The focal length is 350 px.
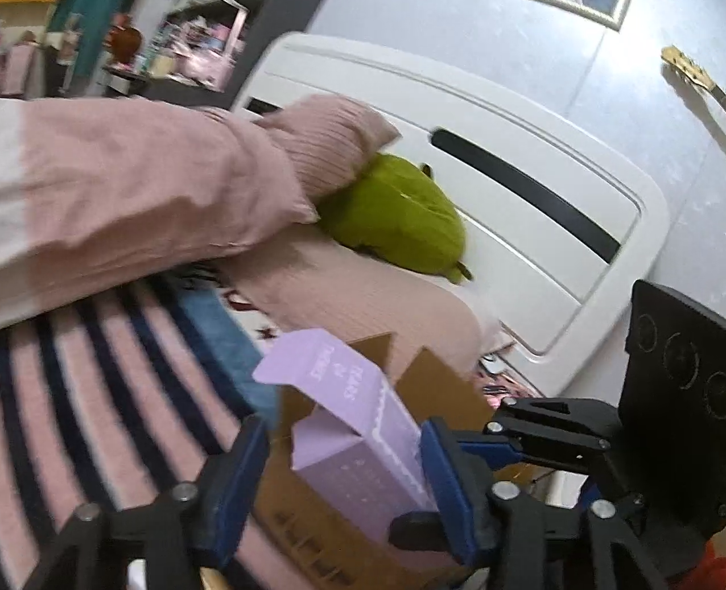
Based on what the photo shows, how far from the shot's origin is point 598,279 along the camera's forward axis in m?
0.631

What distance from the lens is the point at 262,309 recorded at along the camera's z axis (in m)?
0.545

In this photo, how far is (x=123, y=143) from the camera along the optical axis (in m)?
0.373

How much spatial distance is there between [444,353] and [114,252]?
1.602 ft

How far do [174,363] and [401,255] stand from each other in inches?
18.75

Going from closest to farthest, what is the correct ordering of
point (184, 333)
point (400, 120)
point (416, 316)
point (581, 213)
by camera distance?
1. point (184, 333)
2. point (416, 316)
3. point (581, 213)
4. point (400, 120)

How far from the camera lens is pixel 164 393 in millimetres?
337

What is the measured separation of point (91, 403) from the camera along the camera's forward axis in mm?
273

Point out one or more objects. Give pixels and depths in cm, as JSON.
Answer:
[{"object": "purple box", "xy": [346, 432], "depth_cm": 9.5}, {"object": "striped blanket", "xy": [62, 392], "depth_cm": 26.0}]

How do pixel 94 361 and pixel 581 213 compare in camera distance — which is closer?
pixel 94 361

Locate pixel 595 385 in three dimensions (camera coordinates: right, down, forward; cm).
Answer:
(60.0, 21.1, 72.5)

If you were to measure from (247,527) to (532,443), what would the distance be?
0.262 metres

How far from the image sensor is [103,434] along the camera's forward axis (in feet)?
0.829

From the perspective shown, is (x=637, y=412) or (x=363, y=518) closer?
(x=363, y=518)

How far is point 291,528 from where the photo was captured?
0.764 ft

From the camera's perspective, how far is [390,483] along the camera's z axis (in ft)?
0.312

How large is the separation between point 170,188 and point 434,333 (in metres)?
0.440

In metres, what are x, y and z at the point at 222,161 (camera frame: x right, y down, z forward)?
(-0.204, -0.203, 0.462)
